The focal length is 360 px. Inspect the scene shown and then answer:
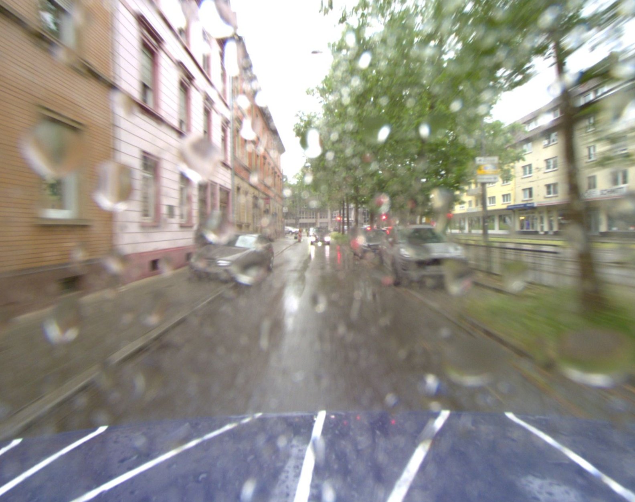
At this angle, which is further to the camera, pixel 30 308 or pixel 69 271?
pixel 69 271

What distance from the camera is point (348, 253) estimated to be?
79.3 feet

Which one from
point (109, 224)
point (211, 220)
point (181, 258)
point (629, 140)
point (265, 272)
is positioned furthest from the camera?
point (211, 220)

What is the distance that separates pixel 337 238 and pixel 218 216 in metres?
27.0

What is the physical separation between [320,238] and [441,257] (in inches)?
1036

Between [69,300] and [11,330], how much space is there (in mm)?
1508

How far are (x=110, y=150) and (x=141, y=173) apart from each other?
5.54 ft

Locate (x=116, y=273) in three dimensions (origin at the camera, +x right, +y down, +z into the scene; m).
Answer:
(-4.61, 0.50, 8.48)

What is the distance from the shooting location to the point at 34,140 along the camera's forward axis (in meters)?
6.13

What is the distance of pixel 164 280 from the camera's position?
35.1 ft

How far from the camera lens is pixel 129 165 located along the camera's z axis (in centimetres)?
922

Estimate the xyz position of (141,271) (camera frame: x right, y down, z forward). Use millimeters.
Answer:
(-4646, 505, 9758)

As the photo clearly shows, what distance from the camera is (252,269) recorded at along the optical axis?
10494 mm

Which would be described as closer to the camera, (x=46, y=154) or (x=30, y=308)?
(x=30, y=308)

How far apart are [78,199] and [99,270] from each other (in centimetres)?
154

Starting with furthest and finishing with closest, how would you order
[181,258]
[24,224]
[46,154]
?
1. [181,258]
2. [46,154]
3. [24,224]

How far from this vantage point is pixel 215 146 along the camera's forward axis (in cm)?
1693

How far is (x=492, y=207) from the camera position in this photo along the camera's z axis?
52.0m

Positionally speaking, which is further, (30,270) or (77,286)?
(77,286)

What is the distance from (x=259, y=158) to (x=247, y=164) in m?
5.63

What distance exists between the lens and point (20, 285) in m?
5.83

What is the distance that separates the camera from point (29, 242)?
6.11 m

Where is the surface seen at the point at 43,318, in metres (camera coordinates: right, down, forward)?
(-4.61, 1.13, 6.30)
